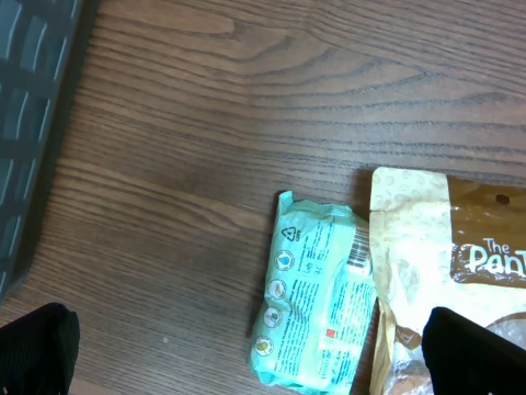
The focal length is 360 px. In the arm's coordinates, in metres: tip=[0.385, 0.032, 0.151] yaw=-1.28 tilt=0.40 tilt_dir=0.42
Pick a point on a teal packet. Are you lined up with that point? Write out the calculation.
Teal packet: pixel (313, 319)
Where the gripper would land: (257, 233)
Gap right in the image ~ 0.037 m
Gap up in the image ~ -0.050 m
Image right, in the arm's axes = (cos(yaw), sin(yaw)) = (cos(-1.28), sin(-1.28)) = (0.287, -0.958)
Image up, in the arm's axes = (-sin(yaw), cos(yaw)) = (0.958, 0.287)
Move = gap right * image right + gap up * image up = 0.037 * (0.287, -0.958) + (-0.050) * (0.958, 0.287) = (-0.037, -0.050) m
Target = tip + move = (0.385, 0.032) + (-0.037, -0.050) = (0.348, -0.018) m
Length of the move = sqrt((-0.037)**2 + (-0.050)**2) = 0.062 m
Lined up (within 0.02 m)? 0.062 >= 0.02, so no
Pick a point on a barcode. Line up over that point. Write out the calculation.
Barcode: pixel (357, 259)
Where the gripper would land: (257, 233)
Gap right in the image ~ 0.064 m
Gap up in the image ~ -0.012 m
Image right, in the arm's axes = (cos(yaw), sin(yaw)) = (cos(-1.28), sin(-1.28)) = (0.287, -0.958)
Image up, in the arm's axes = (-sin(yaw), cos(yaw)) = (0.958, 0.287)
Move = gap right * image right + gap up * image up = 0.064 * (0.287, -0.958) + (-0.012) * (0.958, 0.287) = (0.007, -0.065) m
Target = tip + move = (0.385, 0.032) + (0.007, -0.065) = (0.392, -0.033) m
Length of the move = sqrt(0.007**2 + (-0.065)**2) = 0.065 m
Lined up already (within 0.02 m)? 0.065 >= 0.02, so no
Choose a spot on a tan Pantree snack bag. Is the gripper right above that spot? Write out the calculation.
Tan Pantree snack bag: pixel (483, 247)
Where the gripper would land: (257, 233)
Gap right in the image ~ 0.125 m
Gap up in the image ~ 0.002 m
Image right, in the arm's axes = (cos(yaw), sin(yaw)) = (cos(-1.28), sin(-1.28)) = (0.287, -0.958)
Image up, in the arm's axes = (-sin(yaw), cos(yaw)) = (0.958, 0.287)
Move = gap right * image right + gap up * image up = 0.125 * (0.287, -0.958) + 0.002 * (0.958, 0.287) = (0.038, -0.119) m
Target = tip + move = (0.385, 0.032) + (0.038, -0.119) = (0.423, -0.087) m
Length of the move = sqrt(0.038**2 + (-0.119)**2) = 0.125 m
Lined up (within 0.02 m)? 0.125 >= 0.02, so no
